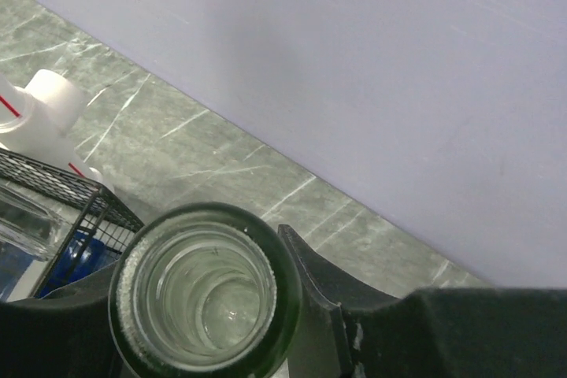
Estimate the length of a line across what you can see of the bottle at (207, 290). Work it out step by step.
True span ≈ 4.2 cm
Edge pixels: (109, 290), (301, 290)
Apparent span = 301 - 109 = 192 px
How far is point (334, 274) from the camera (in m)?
0.09
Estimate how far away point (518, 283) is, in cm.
31.6
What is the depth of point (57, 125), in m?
0.23
